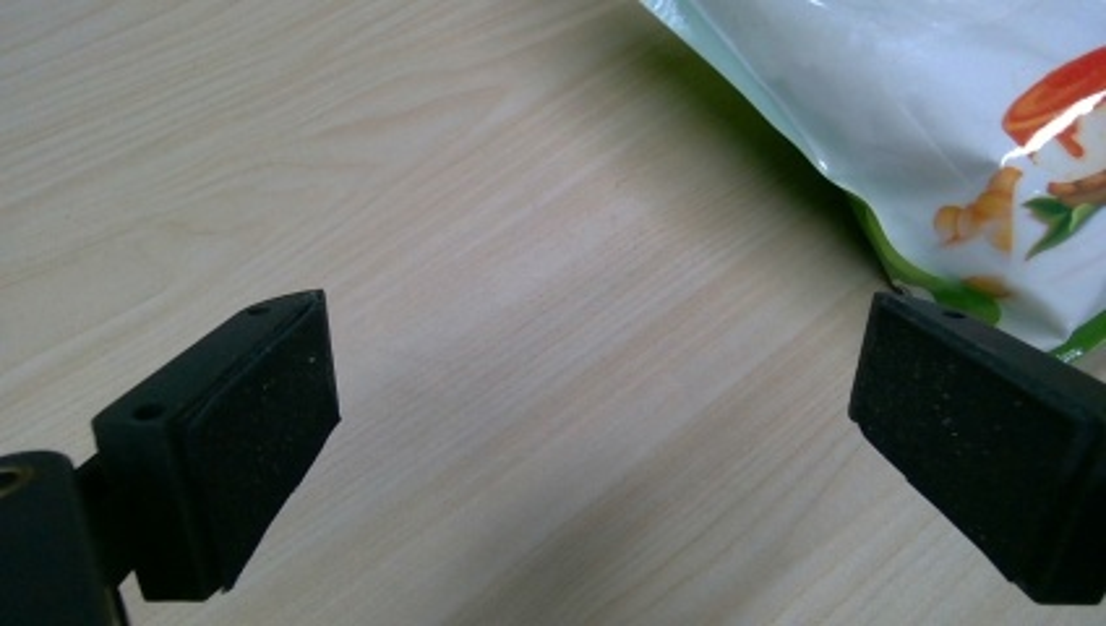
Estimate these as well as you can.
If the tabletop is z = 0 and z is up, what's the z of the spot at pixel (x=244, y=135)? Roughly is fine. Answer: 0 centimetres
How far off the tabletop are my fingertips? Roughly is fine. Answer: 5 centimetres
